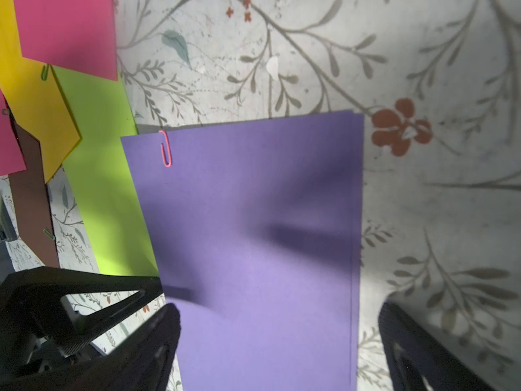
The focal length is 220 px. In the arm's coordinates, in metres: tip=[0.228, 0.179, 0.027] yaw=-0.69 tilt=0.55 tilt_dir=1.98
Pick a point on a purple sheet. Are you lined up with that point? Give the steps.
Purple sheet: at (252, 209)
Where the gripper would land: (304, 289)
Gap right in the image ≈ -0.030 m
Gap up in the image ≈ 0.036 m
Image right, in the arm's axes = (cos(yaw), sin(yaw)) = (cos(-0.69), sin(-0.69)) = (0.771, -0.637)
Image up, in the arm's axes = (-sin(yaw), cos(yaw)) = (0.637, 0.771)
Move = gap right · image right + gap up · image up = -0.030 · (0.771, -0.637) + 0.036 · (0.637, 0.771) = (0.000, 0.047) m
Goal = tip + move = (0.228, 0.179) + (0.000, 0.047) = (0.228, 0.226) m
Distance to move = √(0.000² + 0.047²) = 0.047 m
Lined up (within 0.02 m)? 0.047 ≥ 0.02, so no
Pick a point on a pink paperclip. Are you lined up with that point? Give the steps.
Pink paperclip: at (163, 132)
Where the gripper would land: (304, 289)
Gap right in the image ≈ -0.097 m
Gap up in the image ≈ 0.074 m
Image right, in the arm's axes = (cos(yaw), sin(yaw)) = (cos(-0.69), sin(-0.69)) = (0.771, -0.637)
Image up, in the arm's axes = (-sin(yaw), cos(yaw)) = (0.637, 0.771)
Move = gap right · image right + gap up · image up = -0.097 · (0.771, -0.637) + 0.074 · (0.637, 0.771) = (-0.028, 0.119) m
Goal = tip + move = (0.228, 0.179) + (-0.028, 0.119) = (0.200, 0.298) m
Distance to move = √((-0.028)² + 0.119²) = 0.122 m
Lined up (within 0.02 m)? 0.122 ≥ 0.02, so no
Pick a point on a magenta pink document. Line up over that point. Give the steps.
Magenta pink document: at (65, 29)
Where the gripper would land: (304, 289)
Gap right in the image ≈ -0.200 m
Gap up in the image ≈ 0.148 m
Image right, in the arm's axes = (cos(yaw), sin(yaw)) = (cos(-0.69), sin(-0.69)) = (0.771, -0.637)
Image up, in the arm's axes = (-sin(yaw), cos(yaw)) = (0.637, 0.771)
Move = gap right · image right + gap up · image up = -0.200 · (0.771, -0.637) + 0.148 · (0.637, 0.771) = (-0.060, 0.242) m
Goal = tip + move = (0.228, 0.179) + (-0.060, 0.242) = (0.168, 0.421) m
Distance to move = √((-0.060)² + 0.242²) = 0.249 m
Lined up to begin with (within 0.02 m)? 0.249 ≥ 0.02, so no
